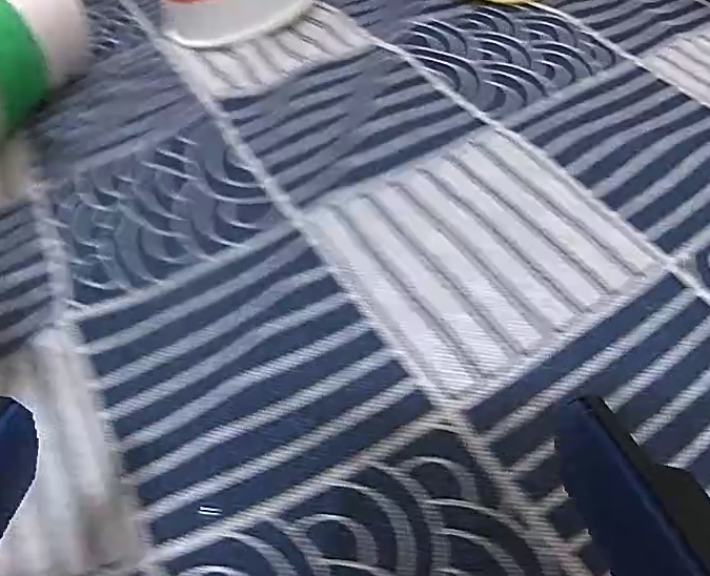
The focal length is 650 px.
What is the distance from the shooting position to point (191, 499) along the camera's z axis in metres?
0.138

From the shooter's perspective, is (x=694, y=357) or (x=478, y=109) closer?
(x=694, y=357)

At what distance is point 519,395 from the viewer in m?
0.146

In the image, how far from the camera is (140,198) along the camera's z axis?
0.675 ft

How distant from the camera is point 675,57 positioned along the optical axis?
0.733 feet

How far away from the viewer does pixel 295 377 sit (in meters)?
0.156

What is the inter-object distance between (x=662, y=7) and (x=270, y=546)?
0.266 meters

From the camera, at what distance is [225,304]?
0.173m

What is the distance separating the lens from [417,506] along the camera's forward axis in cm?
13.2

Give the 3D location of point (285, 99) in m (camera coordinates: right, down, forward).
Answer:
(-0.025, -0.070, 0.231)

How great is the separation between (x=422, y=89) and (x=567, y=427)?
149 mm

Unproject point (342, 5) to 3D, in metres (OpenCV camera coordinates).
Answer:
(-0.004, -0.128, 0.276)

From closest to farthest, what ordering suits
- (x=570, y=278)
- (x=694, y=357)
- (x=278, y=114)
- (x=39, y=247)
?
(x=694, y=357)
(x=570, y=278)
(x=39, y=247)
(x=278, y=114)

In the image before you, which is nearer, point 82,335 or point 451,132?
point 82,335

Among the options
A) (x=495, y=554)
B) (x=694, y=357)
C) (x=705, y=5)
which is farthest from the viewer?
(x=705, y=5)

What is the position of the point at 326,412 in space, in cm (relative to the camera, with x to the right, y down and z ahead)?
(-0.6, 2.9, 14.9)

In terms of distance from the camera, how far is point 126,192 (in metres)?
0.209

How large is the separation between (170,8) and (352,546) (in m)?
0.236

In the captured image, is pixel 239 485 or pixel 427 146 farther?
pixel 427 146

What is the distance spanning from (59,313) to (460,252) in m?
0.116

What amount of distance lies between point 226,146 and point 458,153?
0.080 meters

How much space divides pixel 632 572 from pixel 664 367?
7.2cm

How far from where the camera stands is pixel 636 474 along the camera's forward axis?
0.089 m
